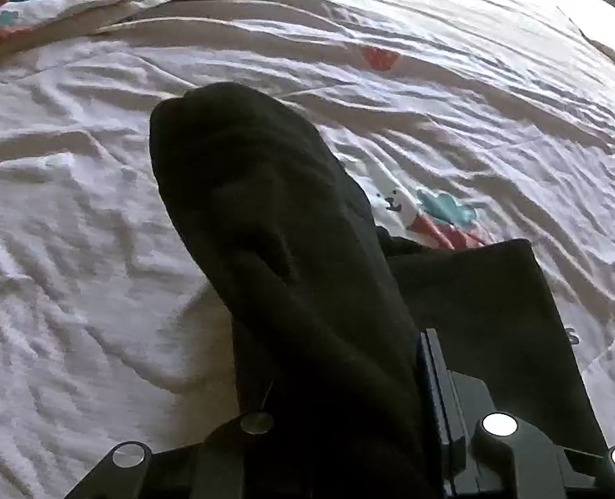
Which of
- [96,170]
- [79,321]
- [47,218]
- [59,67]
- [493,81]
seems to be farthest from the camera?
[493,81]

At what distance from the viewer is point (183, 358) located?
249mm

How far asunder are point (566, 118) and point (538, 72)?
134mm

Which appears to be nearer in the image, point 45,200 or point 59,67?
point 45,200

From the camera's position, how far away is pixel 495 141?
41.6 centimetres

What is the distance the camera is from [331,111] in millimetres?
395

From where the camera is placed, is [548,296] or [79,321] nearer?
[79,321]

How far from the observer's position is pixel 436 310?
0.938ft

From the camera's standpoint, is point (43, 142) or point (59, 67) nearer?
point (43, 142)

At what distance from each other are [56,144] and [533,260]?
1.328 feet

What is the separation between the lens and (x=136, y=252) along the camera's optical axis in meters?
0.28

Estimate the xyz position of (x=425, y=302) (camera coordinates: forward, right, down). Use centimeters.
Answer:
(28.8, 8.2, 3.7)

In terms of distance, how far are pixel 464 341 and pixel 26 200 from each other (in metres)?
0.34

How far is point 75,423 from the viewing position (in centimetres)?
21.2

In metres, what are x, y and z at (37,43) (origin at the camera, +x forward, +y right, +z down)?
(0.363, -0.312, -0.221)

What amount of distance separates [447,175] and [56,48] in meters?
0.44

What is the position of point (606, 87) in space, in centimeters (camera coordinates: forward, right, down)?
(62.7, 56.3, -31.8)

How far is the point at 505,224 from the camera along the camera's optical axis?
0.36 meters

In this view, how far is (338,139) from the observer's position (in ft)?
1.24

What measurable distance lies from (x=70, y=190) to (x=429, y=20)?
0.57 metres

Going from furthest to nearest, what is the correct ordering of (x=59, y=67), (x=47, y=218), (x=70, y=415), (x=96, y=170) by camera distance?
(x=59, y=67) > (x=96, y=170) > (x=47, y=218) > (x=70, y=415)

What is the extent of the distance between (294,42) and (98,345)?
359 mm

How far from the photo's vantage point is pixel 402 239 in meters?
0.32
